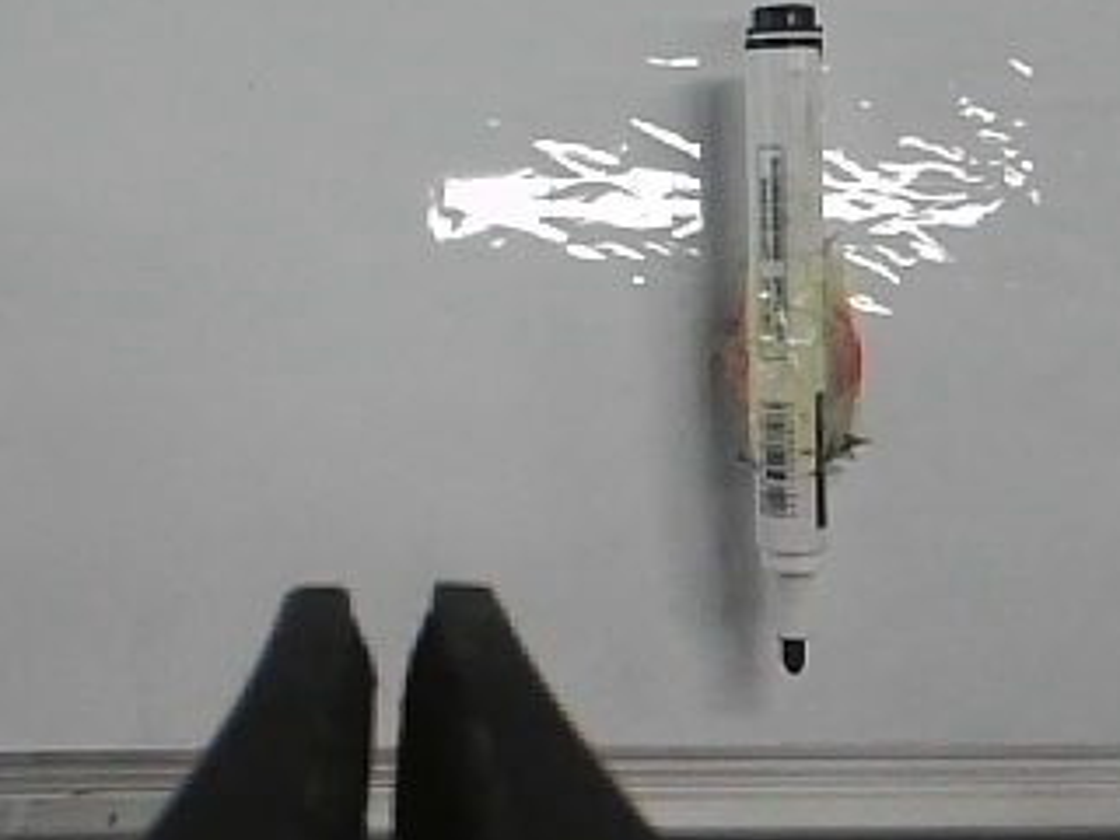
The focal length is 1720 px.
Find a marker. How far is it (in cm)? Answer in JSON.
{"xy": [789, 358], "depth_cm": 34.5}
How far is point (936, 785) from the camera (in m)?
0.372
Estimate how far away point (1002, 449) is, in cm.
37.2
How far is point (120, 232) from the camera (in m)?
0.370
